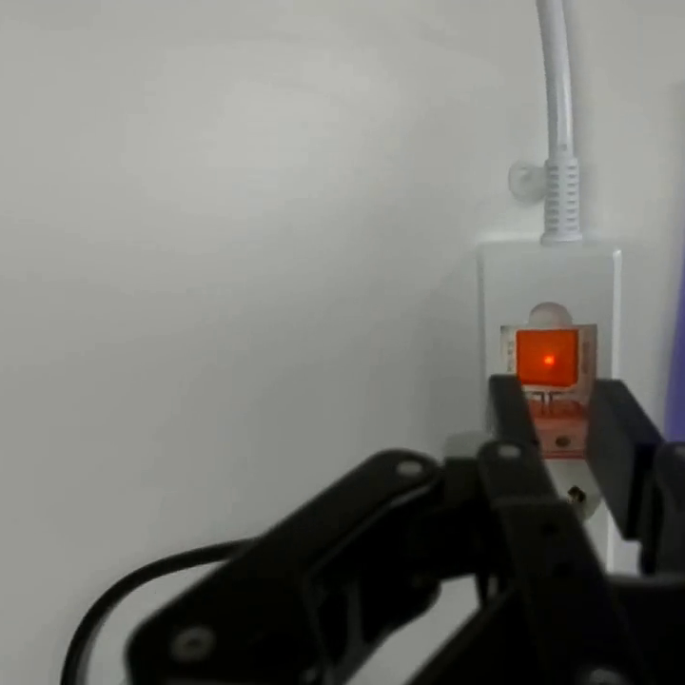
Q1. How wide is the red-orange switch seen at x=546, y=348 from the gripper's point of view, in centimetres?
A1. about 2.1 cm

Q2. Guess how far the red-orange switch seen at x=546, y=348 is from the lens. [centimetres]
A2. about 23.8 cm

